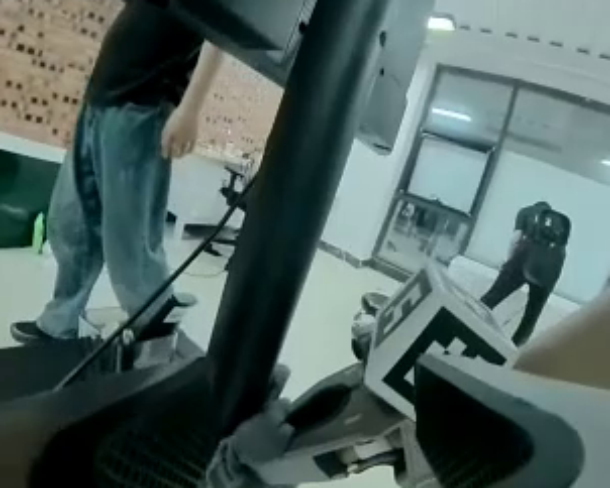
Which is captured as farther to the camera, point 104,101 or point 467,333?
point 104,101

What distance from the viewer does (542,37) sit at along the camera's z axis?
215.3 centimetres

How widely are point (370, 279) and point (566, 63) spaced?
3156mm

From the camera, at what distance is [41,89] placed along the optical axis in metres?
1.601

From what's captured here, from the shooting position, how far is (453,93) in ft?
10.449

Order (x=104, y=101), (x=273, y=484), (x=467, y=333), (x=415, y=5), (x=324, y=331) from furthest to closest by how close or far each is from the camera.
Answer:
(x=324, y=331)
(x=104, y=101)
(x=415, y=5)
(x=273, y=484)
(x=467, y=333)

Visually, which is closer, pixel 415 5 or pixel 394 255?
pixel 415 5

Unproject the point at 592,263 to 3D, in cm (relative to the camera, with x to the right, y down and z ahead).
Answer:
(304.8, 27.9, 253.0)

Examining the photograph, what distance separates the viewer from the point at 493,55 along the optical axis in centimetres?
267.3

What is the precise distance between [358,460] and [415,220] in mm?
3653

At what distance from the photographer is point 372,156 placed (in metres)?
3.503

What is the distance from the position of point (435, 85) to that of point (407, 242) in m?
2.004

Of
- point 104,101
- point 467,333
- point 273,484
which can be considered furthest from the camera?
point 104,101

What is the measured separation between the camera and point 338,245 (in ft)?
12.317

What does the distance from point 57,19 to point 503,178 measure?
14.199ft

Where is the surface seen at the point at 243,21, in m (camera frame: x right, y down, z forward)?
(-0.046, -0.160, 0.185)

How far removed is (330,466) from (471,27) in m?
3.882

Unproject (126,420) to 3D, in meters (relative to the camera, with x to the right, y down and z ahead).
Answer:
(-0.035, 0.035, 0.052)

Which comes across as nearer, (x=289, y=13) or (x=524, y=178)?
(x=289, y=13)

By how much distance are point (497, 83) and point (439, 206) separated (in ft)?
5.394

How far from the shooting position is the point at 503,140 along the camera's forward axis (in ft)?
9.668

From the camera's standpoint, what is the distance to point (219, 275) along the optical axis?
213.3 centimetres

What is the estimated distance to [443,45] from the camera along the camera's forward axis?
295.5cm
